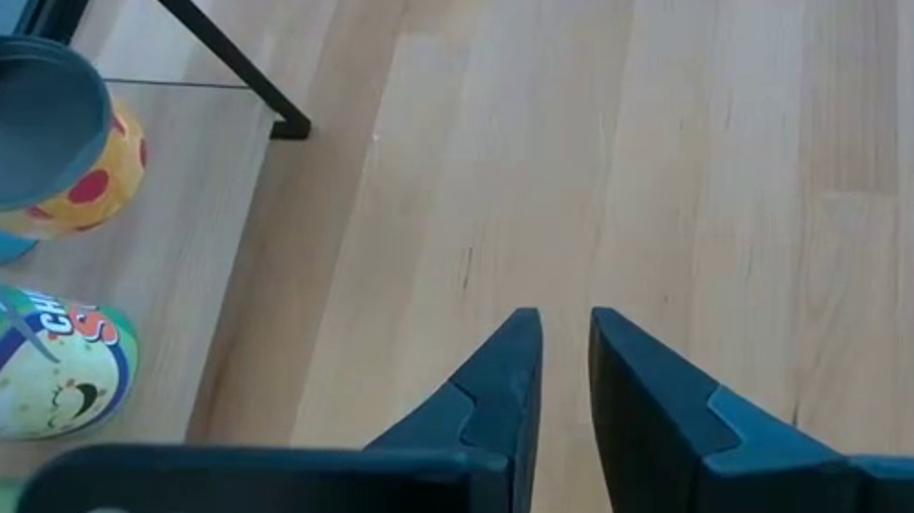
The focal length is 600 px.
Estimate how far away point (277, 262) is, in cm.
33.4
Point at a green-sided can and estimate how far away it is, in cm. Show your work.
Position in the image: (22, 352)
Opposite edges: (26, 290), (26, 438)
Size in pixels = 438 - 290 = 148 px
Physical size ≈ 5.8 cm
Depth = focal length · physical size / size in pixels = 600 · 5.8 / 148 = 23.5 cm
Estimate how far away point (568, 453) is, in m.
0.280
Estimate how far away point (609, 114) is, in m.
0.331
